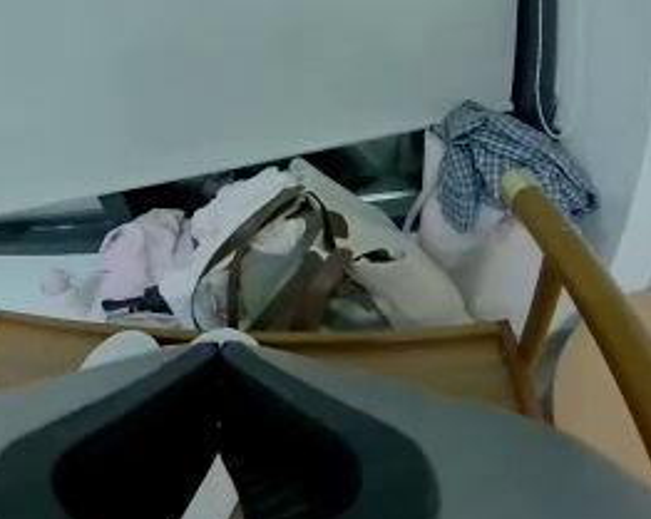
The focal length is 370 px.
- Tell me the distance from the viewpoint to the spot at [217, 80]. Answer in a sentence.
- Looking through the camera, the spot at [217, 80] is about 56.7 cm away.
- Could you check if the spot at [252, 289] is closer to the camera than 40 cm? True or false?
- false
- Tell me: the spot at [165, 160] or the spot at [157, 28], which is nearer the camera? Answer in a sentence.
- Of the spot at [165, 160] and the spot at [157, 28], the shallower in depth is the spot at [157, 28].
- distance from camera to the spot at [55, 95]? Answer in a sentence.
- The camera sees the spot at [55, 95] at a depth of 52.9 cm.
